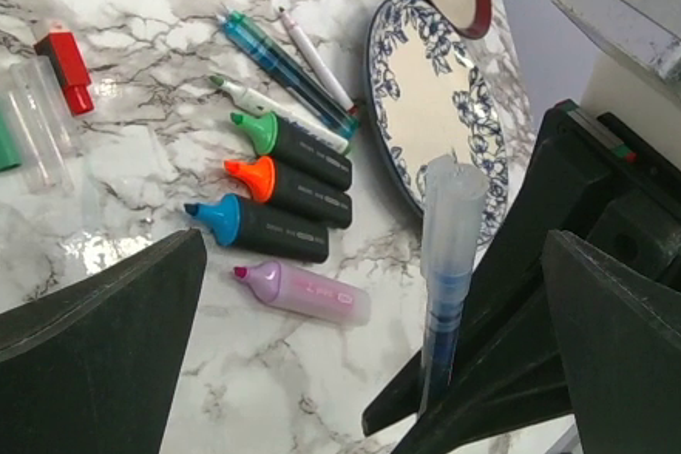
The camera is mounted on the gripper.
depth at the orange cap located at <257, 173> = 0.32 m.
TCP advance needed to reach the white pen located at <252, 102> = 0.17 m.
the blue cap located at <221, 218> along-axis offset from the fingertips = 0.09 m.
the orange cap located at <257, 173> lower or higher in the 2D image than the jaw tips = Higher.
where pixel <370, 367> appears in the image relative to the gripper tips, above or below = Below.
